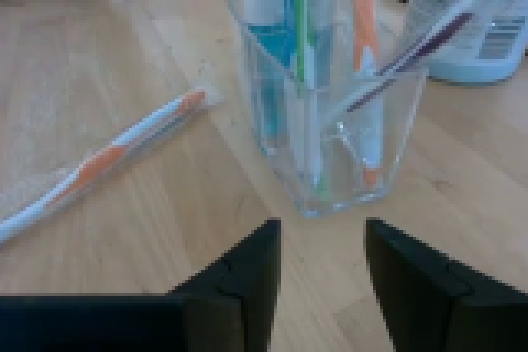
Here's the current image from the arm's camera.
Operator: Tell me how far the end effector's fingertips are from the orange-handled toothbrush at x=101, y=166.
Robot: Approx. 0.155m.
